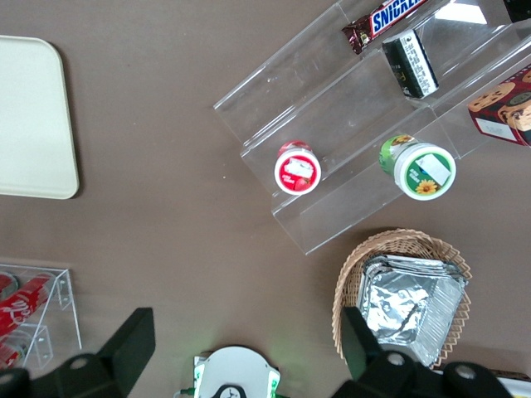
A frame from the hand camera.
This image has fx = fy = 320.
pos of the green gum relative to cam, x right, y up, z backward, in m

(0.144, 0.029, -0.312)

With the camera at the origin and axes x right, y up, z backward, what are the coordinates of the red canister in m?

(0.034, 0.038, -0.387)

